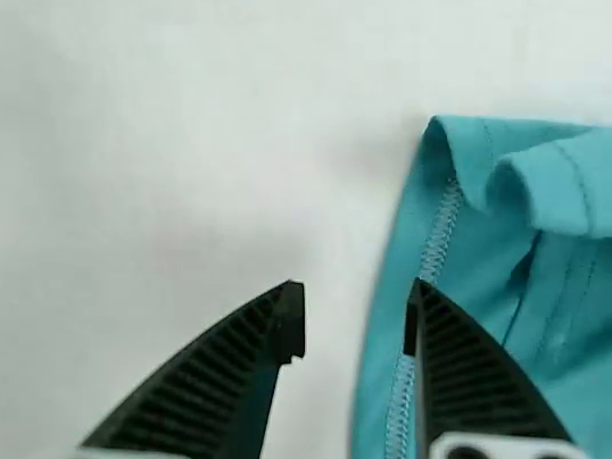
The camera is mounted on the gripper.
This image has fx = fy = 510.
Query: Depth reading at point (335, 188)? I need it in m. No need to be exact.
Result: 0.18m
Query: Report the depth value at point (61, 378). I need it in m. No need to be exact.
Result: 0.19m
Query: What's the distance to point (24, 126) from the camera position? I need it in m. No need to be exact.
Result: 0.20m
